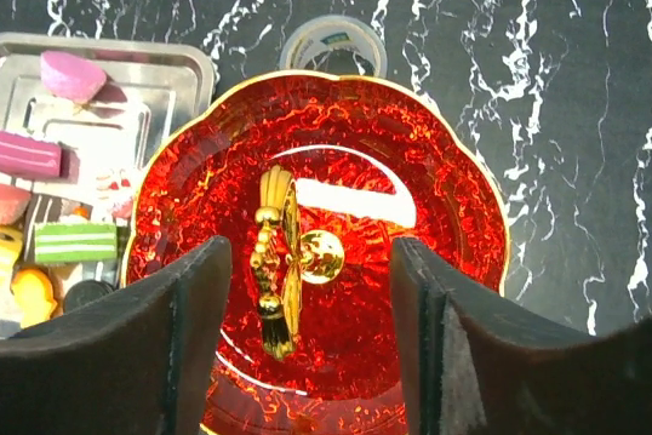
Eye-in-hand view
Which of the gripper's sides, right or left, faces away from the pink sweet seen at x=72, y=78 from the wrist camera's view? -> right
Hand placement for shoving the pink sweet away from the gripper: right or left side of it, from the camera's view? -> right
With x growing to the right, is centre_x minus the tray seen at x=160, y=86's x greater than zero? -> yes
